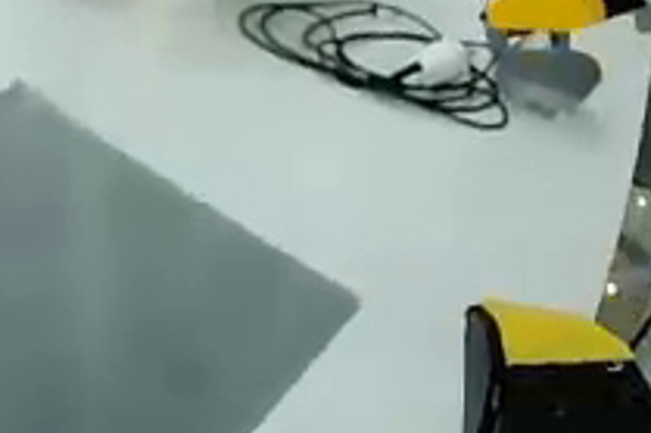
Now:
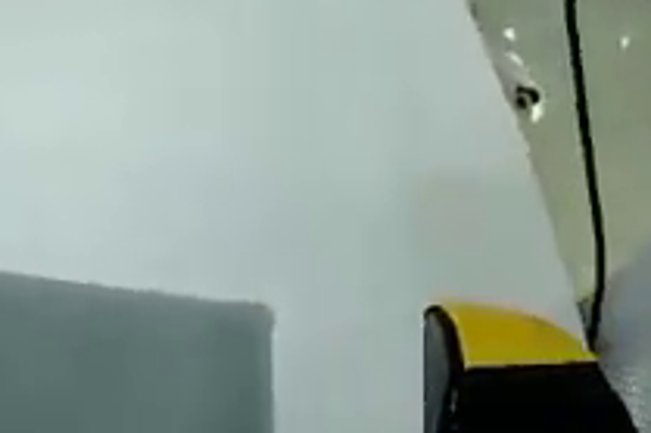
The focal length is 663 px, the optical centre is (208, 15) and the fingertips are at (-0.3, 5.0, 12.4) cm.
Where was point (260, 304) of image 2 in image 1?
[351, 290]
